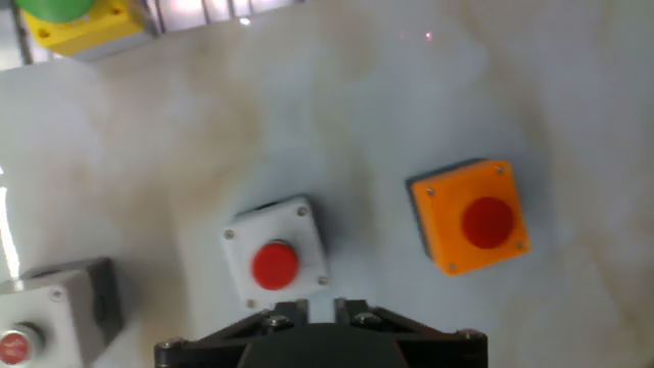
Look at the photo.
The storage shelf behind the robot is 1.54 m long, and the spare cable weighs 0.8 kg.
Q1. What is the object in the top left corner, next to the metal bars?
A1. A yellow box with a green button

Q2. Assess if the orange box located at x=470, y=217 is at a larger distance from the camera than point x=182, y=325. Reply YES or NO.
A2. NO.

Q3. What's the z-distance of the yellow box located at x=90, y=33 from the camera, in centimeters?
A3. 34.1 cm.

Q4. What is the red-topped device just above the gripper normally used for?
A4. It is normally pressed by hand to control a machine, such as to stop it.

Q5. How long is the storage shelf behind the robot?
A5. The storage shelf behind the robot is 1.54 m long.

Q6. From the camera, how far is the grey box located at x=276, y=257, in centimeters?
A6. 33.0 cm.

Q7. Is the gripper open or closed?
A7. The gripper is nearly closed, with only a small gap between its fingers.

